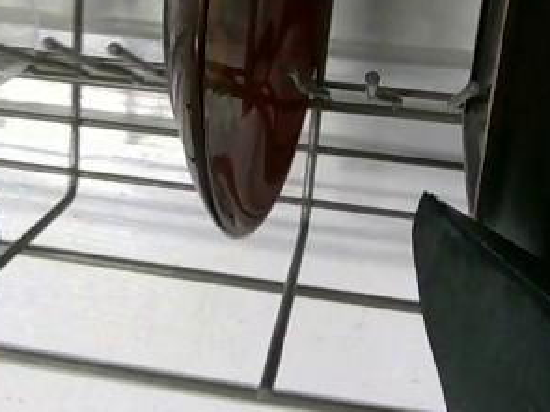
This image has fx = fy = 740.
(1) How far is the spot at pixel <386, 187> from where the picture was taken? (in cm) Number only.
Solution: 36.3
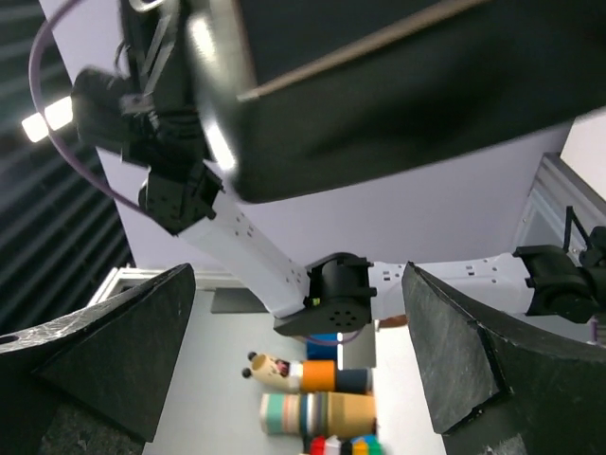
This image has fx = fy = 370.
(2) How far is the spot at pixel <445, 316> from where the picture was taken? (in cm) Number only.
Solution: 10.1
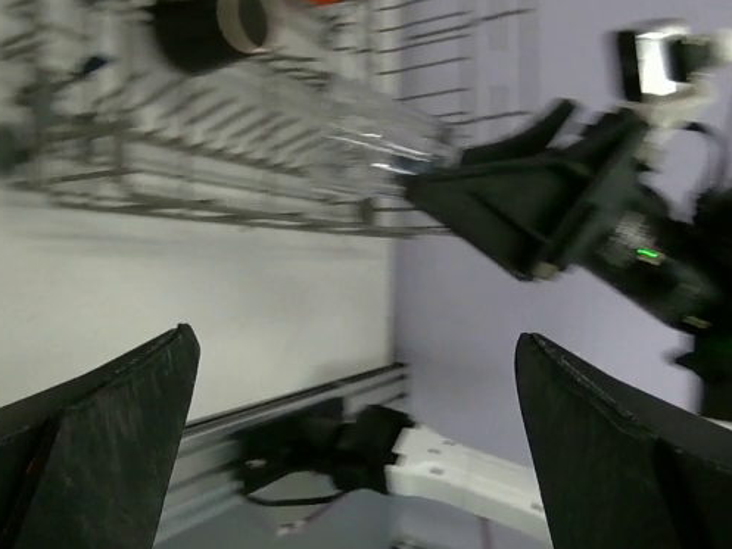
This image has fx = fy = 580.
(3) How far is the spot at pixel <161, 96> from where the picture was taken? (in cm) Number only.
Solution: 51.0
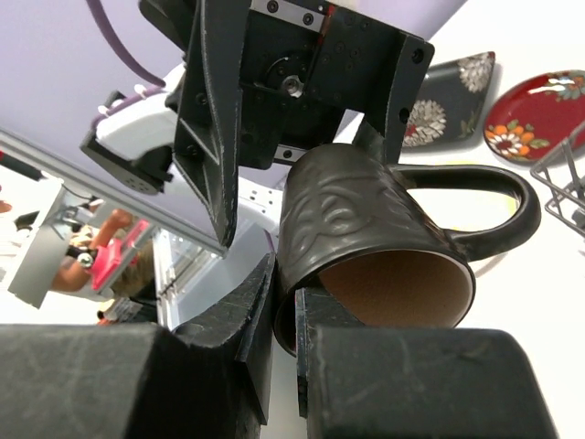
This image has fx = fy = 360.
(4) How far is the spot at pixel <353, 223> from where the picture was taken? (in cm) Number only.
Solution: 11.0
